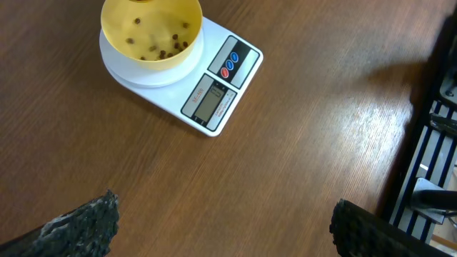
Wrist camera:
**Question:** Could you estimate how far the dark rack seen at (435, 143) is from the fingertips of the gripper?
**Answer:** 15.5 in

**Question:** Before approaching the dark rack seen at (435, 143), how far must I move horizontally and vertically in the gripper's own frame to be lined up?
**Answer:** right: 12.1 in and down: 3.8 in

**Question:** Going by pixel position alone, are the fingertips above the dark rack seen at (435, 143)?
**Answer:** no

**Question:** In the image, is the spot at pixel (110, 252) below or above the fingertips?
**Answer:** below

